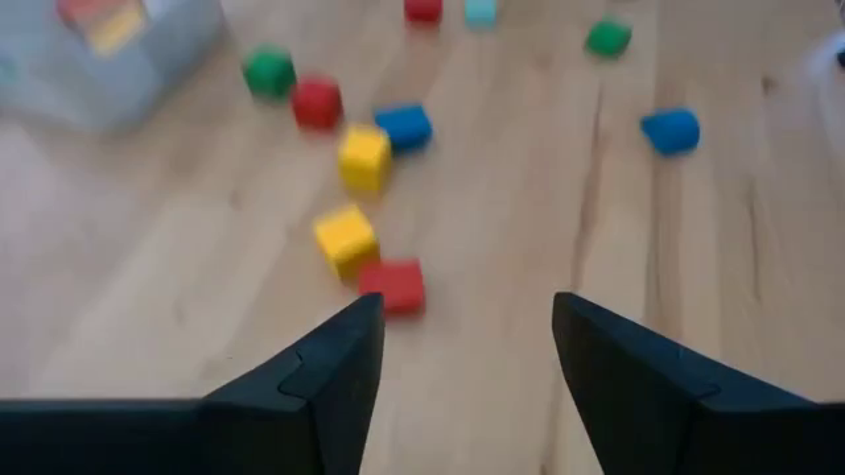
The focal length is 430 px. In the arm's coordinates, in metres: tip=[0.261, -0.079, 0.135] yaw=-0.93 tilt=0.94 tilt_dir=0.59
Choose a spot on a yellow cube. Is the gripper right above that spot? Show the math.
Yellow cube: pixel (345, 232)
Where the gripper would land: (427, 426)
Error right in the image ≈ -0.052 m
Error up in the image ≈ 0.105 m
Image right, in the arm's axes = (cos(yaw), sin(yaw)) = (cos(-0.93), sin(-0.93)) = (0.598, -0.802)
Image up, in the arm's axes = (-sin(yaw), cos(yaw)) = (0.802, 0.598)
Move = error right × image right + error up × image up = -0.052 × (0.598, -0.802) + 0.105 × (0.802, 0.598) = (0.053, 0.104) m
Goal = tip + move = (0.261, -0.079) + (0.053, 0.104) = (0.314, 0.025) m
Length of the move = √(0.053² + 0.104²) = 0.117 m
Lined up (within 0.02 m)? 0.117 ≥ 0.02, so no
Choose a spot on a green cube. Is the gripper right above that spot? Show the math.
Green cube: pixel (268, 66)
Where the gripper would land: (427, 426)
Error right in the image ≈ -0.130 m
Error up in the image ≈ 0.263 m
Image right, in the arm's axes = (cos(yaw), sin(yaw)) = (cos(-0.93), sin(-0.93)) = (0.598, -0.802)
Image up, in the arm's axes = (-sin(yaw), cos(yaw)) = (0.802, 0.598)
Move = error right × image right + error up × image up = -0.130 × (0.598, -0.802) + 0.263 × (0.802, 0.598) = (0.133, 0.262) m
Goal = tip + move = (0.261, -0.079) + (0.133, 0.262) = (0.394, 0.183) m
Length of the move = √(0.133² + 0.262²) = 0.294 m
Lined up (within 0.02 m)? 0.294 ≥ 0.02, so no
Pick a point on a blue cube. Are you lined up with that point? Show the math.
Blue cube: pixel (403, 120)
Where the gripper would land: (427, 426)
Error right in the image ≈ -0.020 m
Error up in the image ≈ 0.212 m
Image right, in the arm's axes = (cos(yaw), sin(yaw)) = (cos(-0.93), sin(-0.93)) = (0.598, -0.802)
Image up, in the arm's axes = (-sin(yaw), cos(yaw)) = (0.802, 0.598)
Move = error right × image right + error up × image up = -0.020 × (0.598, -0.802) + 0.212 × (0.802, 0.598) = (0.158, 0.143) m
Goal = tip + move = (0.261, -0.079) + (0.158, 0.143) = (0.419, 0.064) m
Length of the move = √(0.158² + 0.143²) = 0.213 m
Lined up (within 0.02 m)? 0.213 ≥ 0.02, so no
